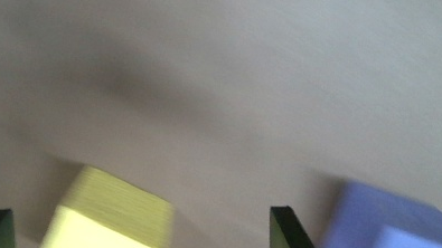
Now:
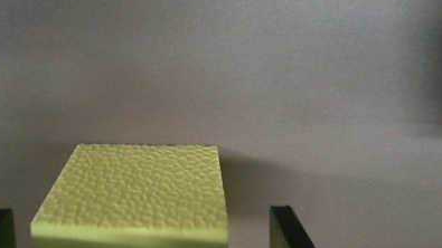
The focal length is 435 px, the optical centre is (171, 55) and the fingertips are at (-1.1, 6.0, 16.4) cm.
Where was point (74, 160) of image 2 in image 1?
[88, 176]
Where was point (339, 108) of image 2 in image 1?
[251, 210]
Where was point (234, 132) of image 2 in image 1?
[185, 200]
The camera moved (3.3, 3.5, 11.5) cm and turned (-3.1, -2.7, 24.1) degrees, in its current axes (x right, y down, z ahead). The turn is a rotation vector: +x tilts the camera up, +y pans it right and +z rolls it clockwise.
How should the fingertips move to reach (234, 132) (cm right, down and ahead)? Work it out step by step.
Match in image 1: (185, 200)
Lens distortion: small, but the shift is too small to rely on once the turn is undone
Depth: about 17.9 cm
Right of the camera = (x - centre x) * depth / focal length = (234 - 171) * 17.9 / 435 = 2.6 cm
Down from the camera = (y - centre y) * depth / focal length = (132 - 55) * 17.9 / 435 = 3.2 cm
From the fingertips = (right, down, depth) - fingertips = (2.6, 3.2, 17.9) - (-1.1, 6.0, 16.4) = (3.7, -2.8, 1.5) cm
Between the fingers? no
